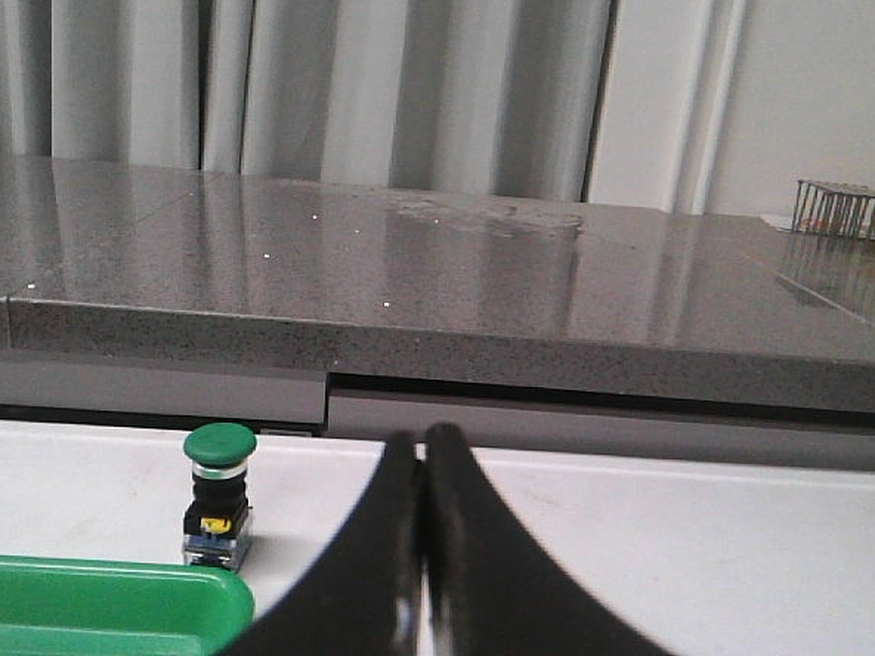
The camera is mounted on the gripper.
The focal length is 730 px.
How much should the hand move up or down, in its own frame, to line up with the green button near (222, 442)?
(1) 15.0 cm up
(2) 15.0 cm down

(2)

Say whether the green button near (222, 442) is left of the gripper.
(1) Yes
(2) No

(1)

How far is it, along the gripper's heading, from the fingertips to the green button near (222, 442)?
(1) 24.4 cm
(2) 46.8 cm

(1)

